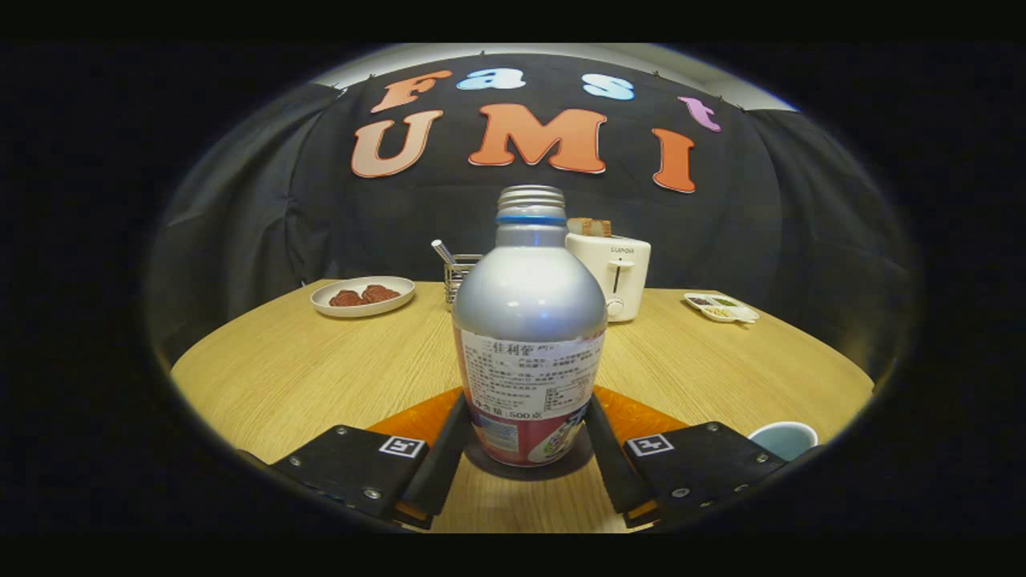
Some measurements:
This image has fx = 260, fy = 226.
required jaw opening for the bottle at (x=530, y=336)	6.3 centimeters.
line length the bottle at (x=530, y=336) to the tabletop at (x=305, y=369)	31.1 centimeters.
